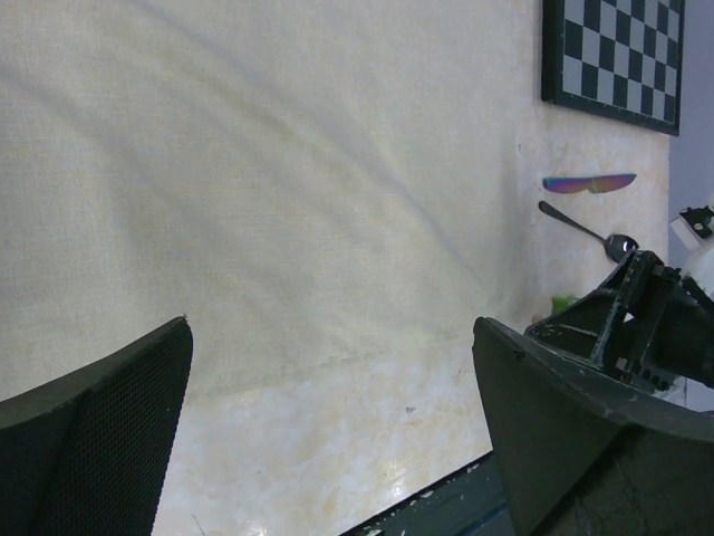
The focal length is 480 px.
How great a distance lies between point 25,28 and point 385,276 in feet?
0.91

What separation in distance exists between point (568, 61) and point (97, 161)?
462 millimetres

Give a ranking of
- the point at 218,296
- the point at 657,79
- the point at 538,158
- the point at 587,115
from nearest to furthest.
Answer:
the point at 218,296 → the point at 538,158 → the point at 587,115 → the point at 657,79

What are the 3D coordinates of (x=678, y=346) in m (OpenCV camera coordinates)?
(0.242, 0.059, 0.373)

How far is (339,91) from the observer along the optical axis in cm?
35.1

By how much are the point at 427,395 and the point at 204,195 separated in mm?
260

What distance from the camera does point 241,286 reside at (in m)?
0.31

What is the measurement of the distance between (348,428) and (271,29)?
0.960 feet

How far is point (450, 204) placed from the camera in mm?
432

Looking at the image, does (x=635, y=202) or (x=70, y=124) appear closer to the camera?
(x=70, y=124)

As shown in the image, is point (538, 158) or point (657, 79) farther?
point (657, 79)

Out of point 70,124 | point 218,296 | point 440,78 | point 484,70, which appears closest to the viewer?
point 70,124

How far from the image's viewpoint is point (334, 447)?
0.37 meters

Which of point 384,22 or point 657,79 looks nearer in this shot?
point 384,22

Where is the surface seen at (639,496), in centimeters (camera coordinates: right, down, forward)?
(4.0, 3.2, 7.0)

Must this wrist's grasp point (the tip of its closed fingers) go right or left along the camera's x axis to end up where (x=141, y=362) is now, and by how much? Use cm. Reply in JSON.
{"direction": "left", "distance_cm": 4.1}

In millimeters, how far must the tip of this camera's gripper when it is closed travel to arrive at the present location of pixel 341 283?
214

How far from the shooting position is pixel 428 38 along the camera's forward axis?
1.324 feet

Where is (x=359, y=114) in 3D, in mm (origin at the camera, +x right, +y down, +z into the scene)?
(2, -115, 363)

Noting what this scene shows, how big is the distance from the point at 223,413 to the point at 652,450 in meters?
0.28

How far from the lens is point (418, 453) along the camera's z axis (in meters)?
0.43

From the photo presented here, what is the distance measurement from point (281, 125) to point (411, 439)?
280mm

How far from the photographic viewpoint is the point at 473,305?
46.2cm

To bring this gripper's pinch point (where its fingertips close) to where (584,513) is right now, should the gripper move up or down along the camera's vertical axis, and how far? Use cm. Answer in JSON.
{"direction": "down", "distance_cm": 2.3}

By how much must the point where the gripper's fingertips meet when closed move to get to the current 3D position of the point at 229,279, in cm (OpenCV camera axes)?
(-7.5, -1.2, 15.7)

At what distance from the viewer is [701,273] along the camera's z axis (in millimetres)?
391

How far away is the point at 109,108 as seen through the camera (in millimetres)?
256
